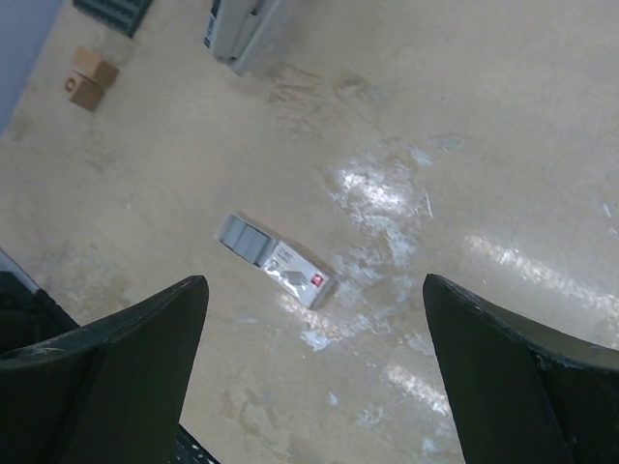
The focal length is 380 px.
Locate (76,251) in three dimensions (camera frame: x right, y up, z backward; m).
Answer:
(-0.279, -0.016, -0.438)

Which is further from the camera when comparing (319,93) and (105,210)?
(105,210)

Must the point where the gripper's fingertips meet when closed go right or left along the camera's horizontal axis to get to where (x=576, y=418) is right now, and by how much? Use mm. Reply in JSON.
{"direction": "right", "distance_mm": 44}

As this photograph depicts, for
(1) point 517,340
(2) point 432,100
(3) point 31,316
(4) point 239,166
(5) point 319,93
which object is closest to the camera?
(1) point 517,340

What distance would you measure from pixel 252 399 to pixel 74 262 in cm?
27.4

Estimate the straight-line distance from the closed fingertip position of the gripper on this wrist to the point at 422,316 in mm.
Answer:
161

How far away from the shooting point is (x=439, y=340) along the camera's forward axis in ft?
0.424

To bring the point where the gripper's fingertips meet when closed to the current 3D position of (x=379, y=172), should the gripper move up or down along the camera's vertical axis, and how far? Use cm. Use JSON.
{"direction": "up", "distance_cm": 7.2}

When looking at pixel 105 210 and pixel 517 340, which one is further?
pixel 105 210

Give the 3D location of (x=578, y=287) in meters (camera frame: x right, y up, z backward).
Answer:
(0.173, -0.033, -0.248)

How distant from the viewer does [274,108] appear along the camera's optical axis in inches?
14.21

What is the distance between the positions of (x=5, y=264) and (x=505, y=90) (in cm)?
59.5

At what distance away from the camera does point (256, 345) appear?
33.2 centimetres

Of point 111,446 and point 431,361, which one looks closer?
point 111,446

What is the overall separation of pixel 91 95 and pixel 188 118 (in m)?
0.149

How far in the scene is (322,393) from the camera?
0.304m

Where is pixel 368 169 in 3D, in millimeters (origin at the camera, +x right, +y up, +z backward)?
(42, 57, -316)

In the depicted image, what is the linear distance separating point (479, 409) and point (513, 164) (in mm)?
225

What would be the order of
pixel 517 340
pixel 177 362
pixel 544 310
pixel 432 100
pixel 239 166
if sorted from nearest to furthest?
pixel 517 340
pixel 177 362
pixel 544 310
pixel 432 100
pixel 239 166

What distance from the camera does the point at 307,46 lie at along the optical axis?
357mm

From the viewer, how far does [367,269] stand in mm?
305

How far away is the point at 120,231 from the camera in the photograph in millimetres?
415

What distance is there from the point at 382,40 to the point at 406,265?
19.6 centimetres

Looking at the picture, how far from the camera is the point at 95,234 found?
0.431 metres

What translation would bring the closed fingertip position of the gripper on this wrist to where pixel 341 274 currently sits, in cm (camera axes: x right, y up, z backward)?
(2.2, -1.2, -16.3)

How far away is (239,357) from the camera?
0.337 metres

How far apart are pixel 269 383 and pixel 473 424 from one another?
24.7 cm
